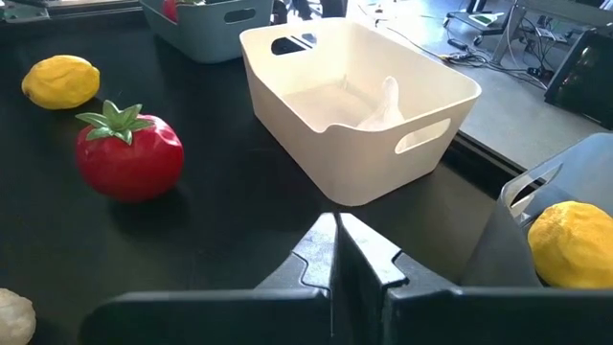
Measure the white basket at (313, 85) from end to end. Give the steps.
Real size ≈ 20.0 cm
Opposite edges: (244, 61), (440, 158)
Apparent size = sqrt((440 - 244)^2 + (158 - 61)^2) = 219 px
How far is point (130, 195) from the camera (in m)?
0.22
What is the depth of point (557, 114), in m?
2.06
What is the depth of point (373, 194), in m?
0.26
